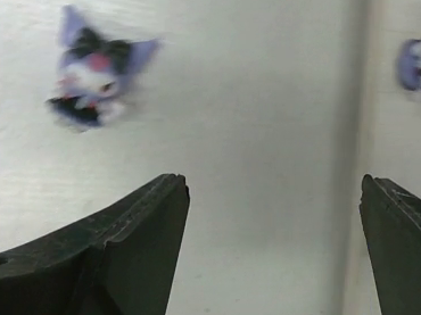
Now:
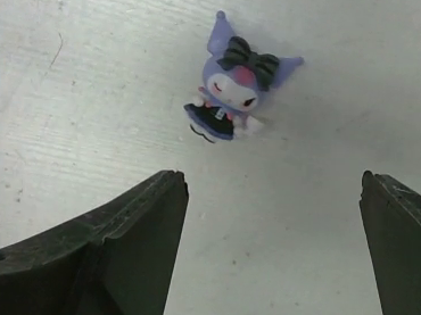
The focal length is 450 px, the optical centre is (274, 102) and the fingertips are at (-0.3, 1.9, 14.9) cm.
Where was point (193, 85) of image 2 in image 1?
[53, 80]
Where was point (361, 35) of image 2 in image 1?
[212, 12]
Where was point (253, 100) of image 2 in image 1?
[112, 85]
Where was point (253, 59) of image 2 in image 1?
[104, 46]
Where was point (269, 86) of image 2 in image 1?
[126, 70]
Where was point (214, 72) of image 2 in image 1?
[68, 63]
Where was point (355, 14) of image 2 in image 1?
out of view
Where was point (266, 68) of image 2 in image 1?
[119, 53]
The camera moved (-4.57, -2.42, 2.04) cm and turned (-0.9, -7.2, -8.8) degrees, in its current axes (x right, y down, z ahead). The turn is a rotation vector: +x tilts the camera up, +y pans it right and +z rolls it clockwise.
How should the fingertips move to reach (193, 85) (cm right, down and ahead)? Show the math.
Same point in image 1: (53, 80)
Lens distortion: small
With the camera's turn undone = (53, 80) rotated by (0.9, 7.2, 8.8) degrees = (125, 46)
Shift in x = 125 - 193 = -68 px
Pixels from centre = 125 - 274 = -149 px
Depth = (focal length * move right - pixels from centre * move ahead) / shift = (450 * (-4.57) - (-149) * 2.04) / (-68) = (-2056.5 - (-303.96)) / (-68) = -1752.54 / (-68) = 25.8 cm
Right of the camera = (x - centre x) * depth / focal length = (193 - 274) * 25.8 / 450 = -4.6 cm
Down from the camera = (y - centre y) * depth / focal length = (85 - 102) * 25.8 / 450 = -1.0 cm
Offset = (right, down, depth) - fingertips = (-4.6, -1.0, 25.8) - (-0.3, 1.9, 14.9) = (-4.3, -2.9, 10.9) cm
Between the fingers? no
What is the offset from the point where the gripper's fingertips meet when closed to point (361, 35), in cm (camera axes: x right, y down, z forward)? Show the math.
Same point in image 1: (212, 12)
Lens distortion: small
With the camera's turn undone = (212, 12) rotated by (0.9, 7.2, 8.8) degrees = (284, 1)
Shift in x = 284 - 361 = -77 px
Pixels from centre = 284 - 274 = 10 px
Depth = (focal length * move right - pixels from centre * move ahead) / shift = (450 * (-4.57) - 10 * 2.04) / (-77) = (-2056.5 - 20.4) / (-77) = -2076.9 / (-77) = 27.0 cm
Right of the camera = (x - centre x) * depth / focal length = (361 - 274) * 27.0 / 450 = 5.2 cm
Down from the camera = (y - centre y) * depth / focal length = (35 - 102) * 27.0 / 450 = -4.0 cm
Offset = (right, down, depth) - fingertips = (5.2, -4.0, 27.0) - (-0.3, 1.9, 14.9) = (5.5, -5.9, 12.1) cm
Between the fingers? no
